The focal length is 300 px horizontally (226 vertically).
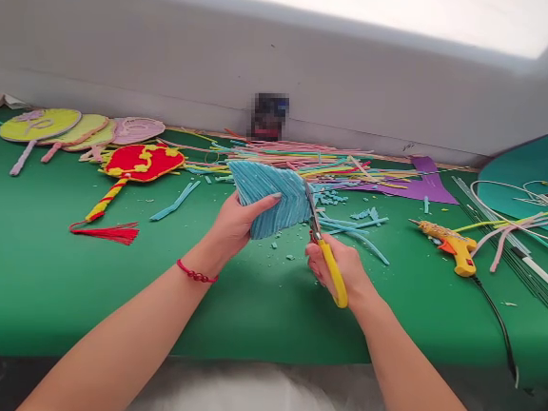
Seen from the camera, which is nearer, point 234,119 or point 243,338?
point 243,338

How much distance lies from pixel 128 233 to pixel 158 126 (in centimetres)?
37.2

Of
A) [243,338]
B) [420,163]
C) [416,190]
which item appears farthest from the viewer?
[420,163]

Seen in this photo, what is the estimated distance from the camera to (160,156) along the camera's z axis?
601mm

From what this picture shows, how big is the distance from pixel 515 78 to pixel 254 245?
0.812 metres

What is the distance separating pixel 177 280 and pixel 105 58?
60.6 cm

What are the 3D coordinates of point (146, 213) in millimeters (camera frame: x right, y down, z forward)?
(-209, 15, 505)

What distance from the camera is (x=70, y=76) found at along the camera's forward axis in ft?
1.964

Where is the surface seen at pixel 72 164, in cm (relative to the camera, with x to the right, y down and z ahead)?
(-38.2, -10.5, 56.6)

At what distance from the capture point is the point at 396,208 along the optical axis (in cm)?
63.6

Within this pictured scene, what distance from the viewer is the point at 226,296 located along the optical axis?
43.1cm

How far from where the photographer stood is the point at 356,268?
1.277 feet

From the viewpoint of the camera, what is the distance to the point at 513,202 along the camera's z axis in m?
0.754

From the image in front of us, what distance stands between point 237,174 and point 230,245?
0.119 m

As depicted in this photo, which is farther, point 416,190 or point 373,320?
point 416,190

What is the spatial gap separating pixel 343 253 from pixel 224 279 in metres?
0.171

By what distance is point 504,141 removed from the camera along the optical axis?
84.0 centimetres

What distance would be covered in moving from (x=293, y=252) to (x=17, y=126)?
66.0 centimetres

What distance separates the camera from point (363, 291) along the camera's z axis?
377 mm

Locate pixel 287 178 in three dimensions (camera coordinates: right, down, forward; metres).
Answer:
(0.017, -0.045, 0.377)

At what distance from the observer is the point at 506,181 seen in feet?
2.792

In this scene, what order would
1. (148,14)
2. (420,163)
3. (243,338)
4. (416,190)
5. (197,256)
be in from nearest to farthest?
(197,256) → (243,338) → (148,14) → (416,190) → (420,163)

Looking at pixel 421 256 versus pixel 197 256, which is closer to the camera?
pixel 197 256
